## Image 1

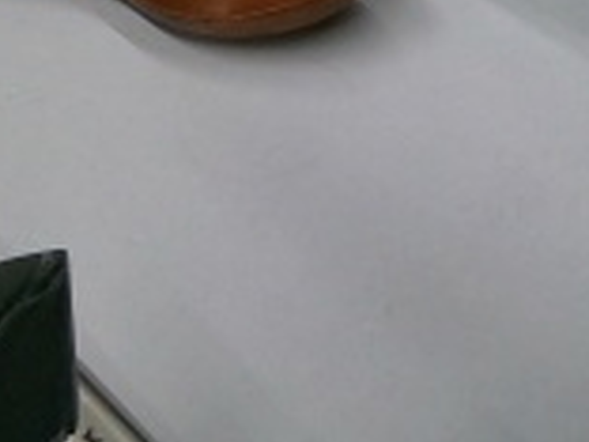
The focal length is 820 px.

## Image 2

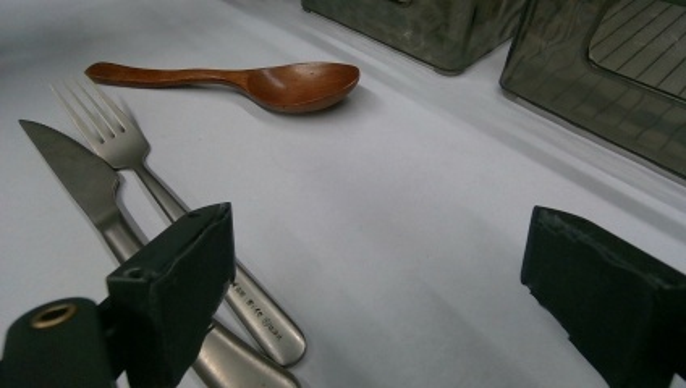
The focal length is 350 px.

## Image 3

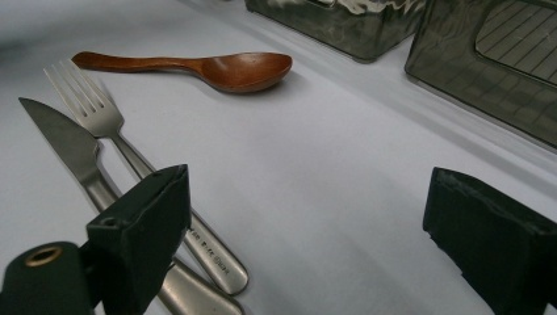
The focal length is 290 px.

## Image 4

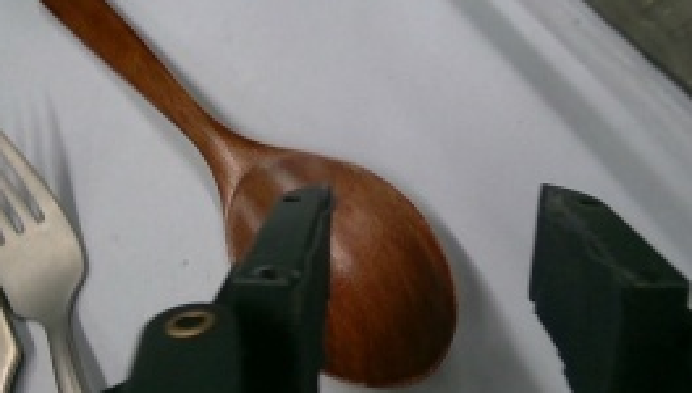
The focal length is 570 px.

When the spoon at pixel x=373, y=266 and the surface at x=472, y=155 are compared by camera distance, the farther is the surface at x=472, y=155.
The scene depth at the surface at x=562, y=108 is 0.145 meters.
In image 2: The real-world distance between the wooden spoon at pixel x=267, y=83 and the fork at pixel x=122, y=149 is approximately 0.084 meters.
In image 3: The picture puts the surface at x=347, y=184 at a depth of 0.144 meters.
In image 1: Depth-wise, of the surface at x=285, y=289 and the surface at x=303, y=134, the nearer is the surface at x=285, y=289.
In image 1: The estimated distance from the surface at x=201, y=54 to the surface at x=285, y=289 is 0.069 meters.
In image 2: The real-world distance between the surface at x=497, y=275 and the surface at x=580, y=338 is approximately 0.056 meters.
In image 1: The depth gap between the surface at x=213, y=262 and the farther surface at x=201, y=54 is 0.038 meters.
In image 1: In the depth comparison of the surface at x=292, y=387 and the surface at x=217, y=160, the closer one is the surface at x=292, y=387.
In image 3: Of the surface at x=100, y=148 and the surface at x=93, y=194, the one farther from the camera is the surface at x=100, y=148.
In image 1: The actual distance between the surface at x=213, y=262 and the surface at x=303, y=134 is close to 0.036 meters.
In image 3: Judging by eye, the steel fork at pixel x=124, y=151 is 0.168 meters from the camera.
